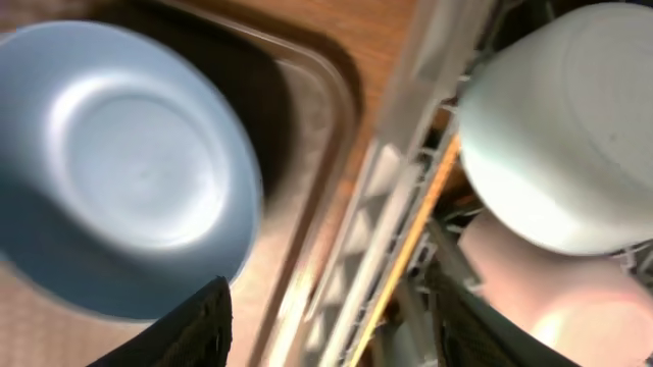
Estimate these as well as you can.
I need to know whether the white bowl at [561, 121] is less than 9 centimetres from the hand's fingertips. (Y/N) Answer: N
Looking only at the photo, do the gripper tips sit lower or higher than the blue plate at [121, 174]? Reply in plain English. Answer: The gripper tips are lower in the photo.
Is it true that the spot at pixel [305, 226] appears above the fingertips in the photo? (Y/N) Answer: Y.
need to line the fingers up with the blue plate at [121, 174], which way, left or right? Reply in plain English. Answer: Should be left.
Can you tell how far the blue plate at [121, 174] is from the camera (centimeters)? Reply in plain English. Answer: It's about 26 centimetres away.
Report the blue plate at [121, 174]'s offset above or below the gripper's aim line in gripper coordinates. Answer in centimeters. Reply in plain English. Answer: Go 3 centimetres down.
